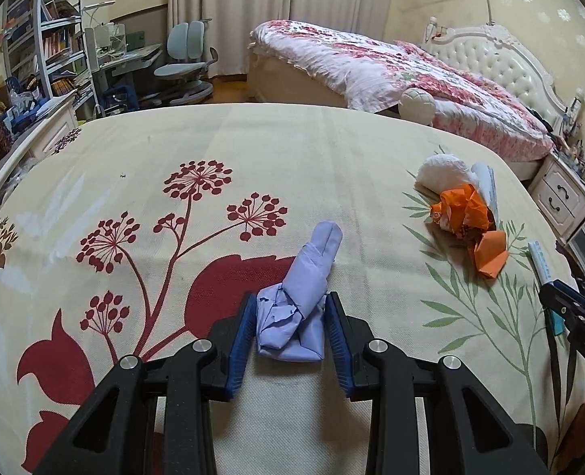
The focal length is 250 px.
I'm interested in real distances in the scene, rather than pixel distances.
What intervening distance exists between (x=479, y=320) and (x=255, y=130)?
263 millimetres

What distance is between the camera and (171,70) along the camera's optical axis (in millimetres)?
1570

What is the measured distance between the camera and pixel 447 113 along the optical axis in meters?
0.540

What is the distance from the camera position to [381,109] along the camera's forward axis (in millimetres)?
520

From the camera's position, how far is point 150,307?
0.117 metres

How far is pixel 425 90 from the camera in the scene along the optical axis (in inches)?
20.64

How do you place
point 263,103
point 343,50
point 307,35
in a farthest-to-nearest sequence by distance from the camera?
point 307,35 → point 343,50 → point 263,103

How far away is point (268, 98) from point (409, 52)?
149.8 centimetres

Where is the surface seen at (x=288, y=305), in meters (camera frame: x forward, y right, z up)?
(0.105, -0.002, -0.029)

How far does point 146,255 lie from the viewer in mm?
138

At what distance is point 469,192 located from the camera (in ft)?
0.455

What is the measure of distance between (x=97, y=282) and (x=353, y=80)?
674mm

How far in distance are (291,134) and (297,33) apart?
153.7 cm

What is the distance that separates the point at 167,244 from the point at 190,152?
111mm

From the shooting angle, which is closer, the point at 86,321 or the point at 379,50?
the point at 86,321

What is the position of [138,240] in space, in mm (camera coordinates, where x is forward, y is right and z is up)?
(144, -103, -2)

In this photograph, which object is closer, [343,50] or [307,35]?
[343,50]

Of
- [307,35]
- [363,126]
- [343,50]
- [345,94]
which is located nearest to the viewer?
[363,126]

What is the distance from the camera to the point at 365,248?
0.153 m

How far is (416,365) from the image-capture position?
6.9 centimetres

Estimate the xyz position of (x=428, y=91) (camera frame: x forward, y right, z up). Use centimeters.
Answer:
(52.9, 37.7, 40.5)

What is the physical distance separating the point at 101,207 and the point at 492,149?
3.909 ft

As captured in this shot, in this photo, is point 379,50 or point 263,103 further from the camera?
point 379,50
